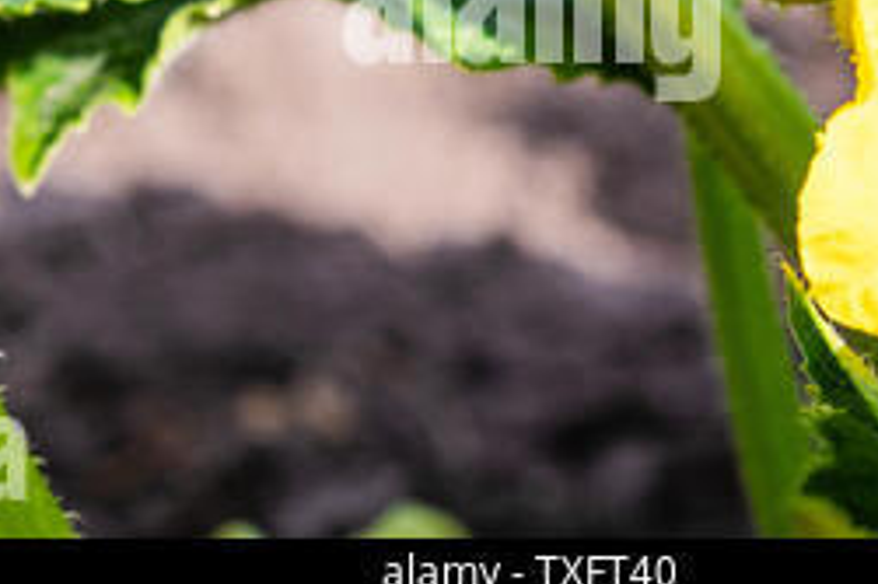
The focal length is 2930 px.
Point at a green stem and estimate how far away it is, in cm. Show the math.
Pixel: (753, 354)
Opposite edges: (697, 145), (792, 536)
Apparent size = √((792 − 697)² + (536 − 145)²) = 402 px
True size ≈ 4.1 cm
Distance from the camera = focal length × true size / apparent size = 2930 × 4.1 / 402 = 29.9 cm
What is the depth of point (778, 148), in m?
0.266
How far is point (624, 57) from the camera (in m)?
0.268
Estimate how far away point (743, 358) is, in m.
0.301
